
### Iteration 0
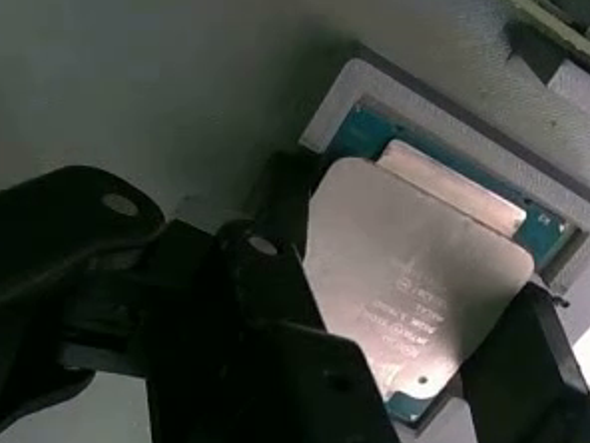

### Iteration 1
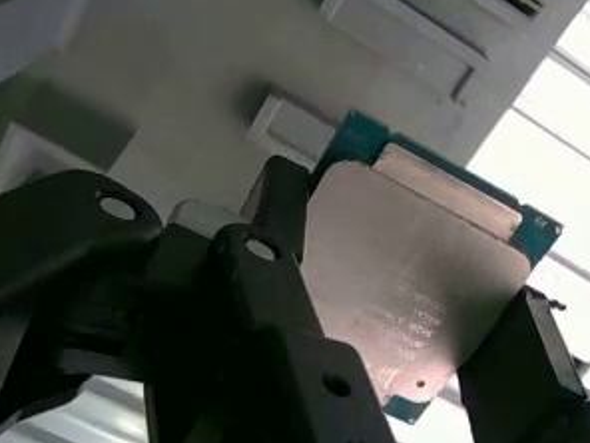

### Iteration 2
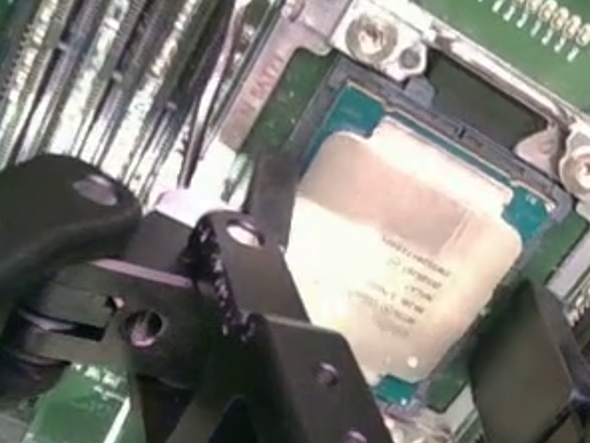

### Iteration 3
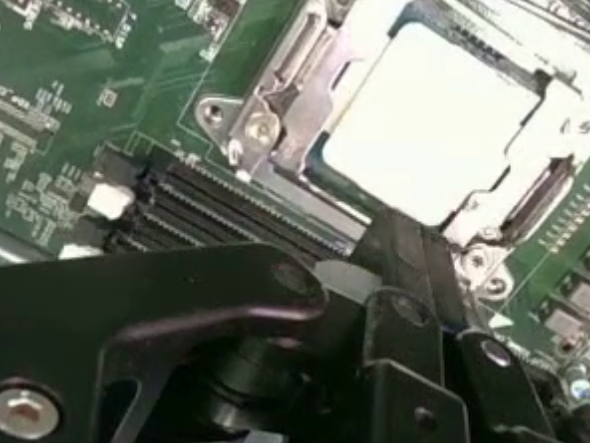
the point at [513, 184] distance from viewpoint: 21 cm
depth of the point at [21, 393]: 7 cm
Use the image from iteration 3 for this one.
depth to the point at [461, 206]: 21 cm
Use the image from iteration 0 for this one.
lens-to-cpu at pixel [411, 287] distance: 14 cm
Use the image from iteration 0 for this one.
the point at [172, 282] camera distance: 11 cm
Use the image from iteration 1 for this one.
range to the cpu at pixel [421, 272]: 14 cm
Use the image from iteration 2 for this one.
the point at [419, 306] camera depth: 15 cm
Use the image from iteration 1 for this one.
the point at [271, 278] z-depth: 10 cm
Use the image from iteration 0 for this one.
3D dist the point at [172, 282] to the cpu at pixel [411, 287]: 5 cm
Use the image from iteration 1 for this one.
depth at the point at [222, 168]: 29 cm
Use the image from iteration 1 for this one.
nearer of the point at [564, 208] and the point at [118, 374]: the point at [118, 374]
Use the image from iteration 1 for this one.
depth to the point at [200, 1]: 27 cm
